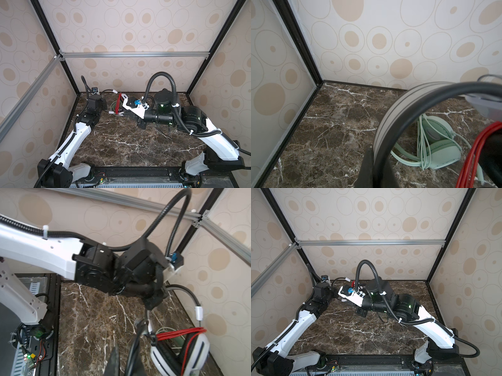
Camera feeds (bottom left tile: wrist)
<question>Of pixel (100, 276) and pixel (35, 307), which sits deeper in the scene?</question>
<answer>pixel (35, 307)</answer>
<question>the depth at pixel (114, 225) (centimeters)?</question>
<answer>roughly 59.6 centimetres</answer>
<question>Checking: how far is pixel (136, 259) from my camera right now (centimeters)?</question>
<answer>roughly 18.0 centimetres</answer>
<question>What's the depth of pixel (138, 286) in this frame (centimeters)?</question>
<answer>roughly 20.9 centimetres</answer>
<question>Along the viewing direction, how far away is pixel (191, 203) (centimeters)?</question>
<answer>roughly 62.2 centimetres</answer>
